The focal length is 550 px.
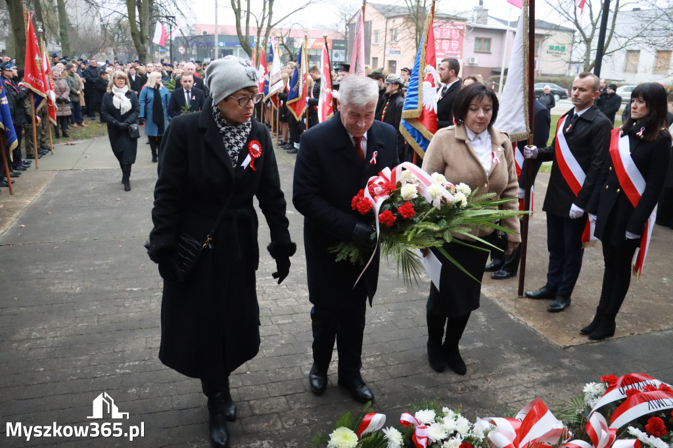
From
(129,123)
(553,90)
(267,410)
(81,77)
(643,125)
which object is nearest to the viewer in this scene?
(267,410)

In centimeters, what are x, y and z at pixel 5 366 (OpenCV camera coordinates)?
(-230, 99, 382)

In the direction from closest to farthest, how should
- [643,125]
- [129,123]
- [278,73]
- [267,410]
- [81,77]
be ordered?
[267,410] < [643,125] < [129,123] < [278,73] < [81,77]

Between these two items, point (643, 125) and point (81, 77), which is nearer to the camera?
point (643, 125)

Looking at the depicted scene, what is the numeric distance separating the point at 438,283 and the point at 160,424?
1.94 meters

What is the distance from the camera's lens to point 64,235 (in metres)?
6.91

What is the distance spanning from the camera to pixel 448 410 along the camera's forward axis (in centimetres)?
247

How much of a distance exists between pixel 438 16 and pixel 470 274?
3960cm

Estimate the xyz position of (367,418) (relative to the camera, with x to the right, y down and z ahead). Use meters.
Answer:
(0.14, 0.85, 2.39)

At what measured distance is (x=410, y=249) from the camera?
3.19 m

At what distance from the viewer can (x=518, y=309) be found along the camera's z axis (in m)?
5.13

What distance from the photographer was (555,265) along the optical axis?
533 cm

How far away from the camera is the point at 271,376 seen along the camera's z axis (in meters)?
3.86

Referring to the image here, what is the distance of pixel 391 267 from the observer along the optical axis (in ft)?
20.6

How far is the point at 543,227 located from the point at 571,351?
3761 mm

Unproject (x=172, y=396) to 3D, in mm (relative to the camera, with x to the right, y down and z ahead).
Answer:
(-1057, 1112, 3549)

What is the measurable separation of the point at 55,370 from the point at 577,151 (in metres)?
4.56

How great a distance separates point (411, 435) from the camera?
2.35m

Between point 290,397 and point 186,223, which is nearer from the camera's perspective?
point 186,223

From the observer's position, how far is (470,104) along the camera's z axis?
3629mm

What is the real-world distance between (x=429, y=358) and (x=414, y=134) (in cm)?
302

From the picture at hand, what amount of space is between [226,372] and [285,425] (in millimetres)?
498

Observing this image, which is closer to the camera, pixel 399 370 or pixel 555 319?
pixel 399 370
